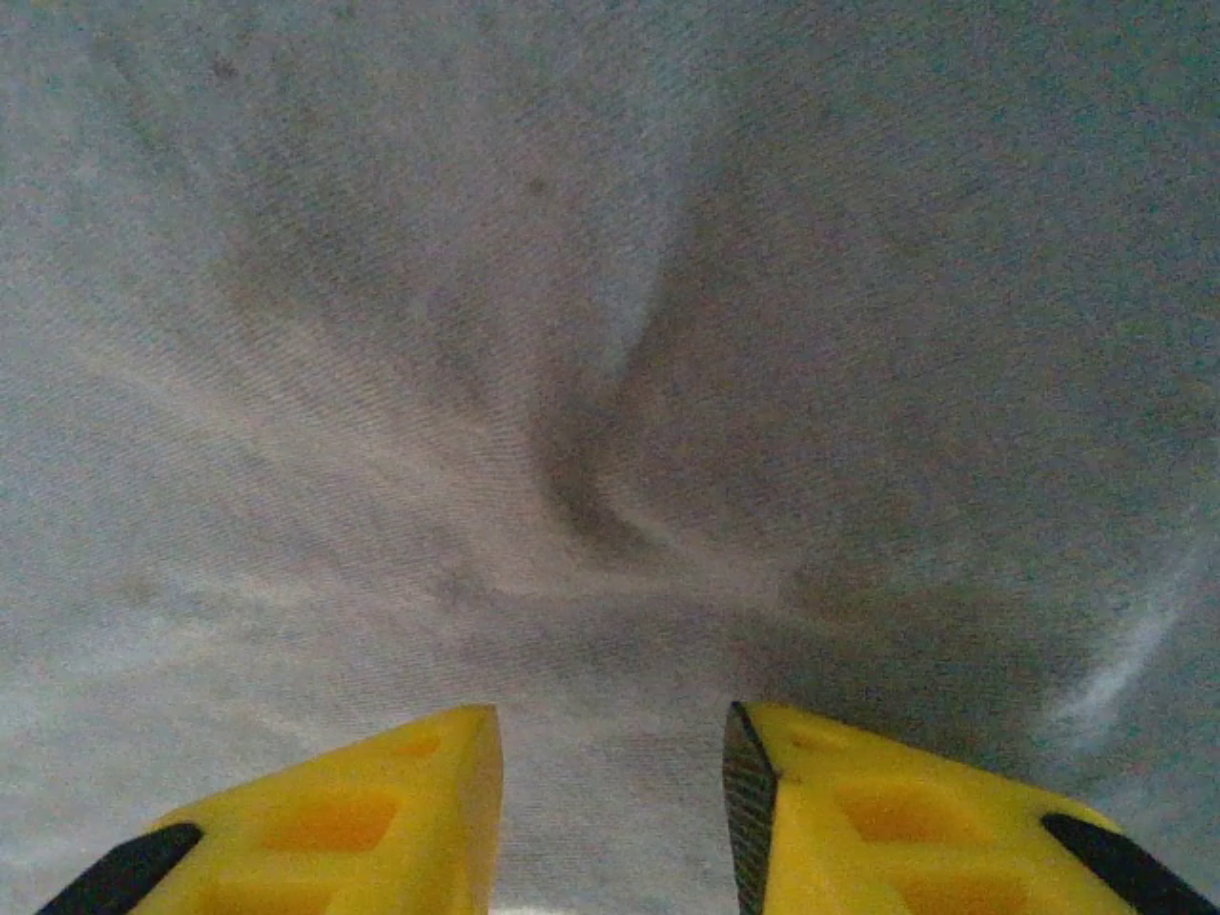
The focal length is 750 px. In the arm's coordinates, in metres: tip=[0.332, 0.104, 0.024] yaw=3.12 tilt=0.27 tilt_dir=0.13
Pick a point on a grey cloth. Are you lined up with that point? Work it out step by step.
Grey cloth: pixel (607, 370)
Going straight down, the gripper lands at: (639, 661)
Offset right in the picture ≈ -0.004 m
Offset up in the picture ≈ 0.044 m
Picture right, in the arm's axes = (cos(yaw), sin(yaw)) = (cos(3.12), sin(3.12)) = (-1.000, 0.022)
Picture up, in the arm's axes = (-sin(yaw), cos(yaw)) = (-0.022, -1.000)
Move = offset right · picture right + offset up · picture up = -0.004 · (-1.000, 0.022) + 0.044 · (-0.022, -1.000) = (0.003, -0.044) m
New position = tip + move = (0.332, 0.104) + (0.003, -0.044) = (0.335, 0.060) m
Distance to move = √(0.003² + (-0.044)²) = 0.044 m
Lined up (within 0.02 m)? 0.044 ≥ 0.02, so no
